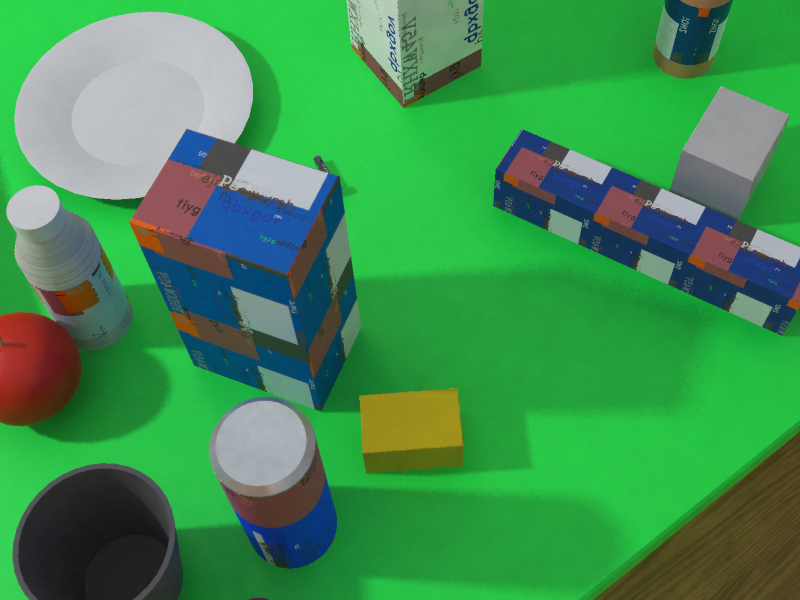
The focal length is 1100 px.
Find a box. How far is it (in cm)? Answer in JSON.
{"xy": [728, 153], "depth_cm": 71.6}
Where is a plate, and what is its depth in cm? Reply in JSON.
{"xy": [129, 101], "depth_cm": 82.1}
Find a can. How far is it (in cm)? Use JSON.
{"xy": [275, 480], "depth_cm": 53.4}
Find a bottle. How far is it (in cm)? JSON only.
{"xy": [68, 269], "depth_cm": 64.4}
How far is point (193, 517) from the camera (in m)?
0.666
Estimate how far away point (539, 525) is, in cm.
65.6
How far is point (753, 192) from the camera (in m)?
0.764
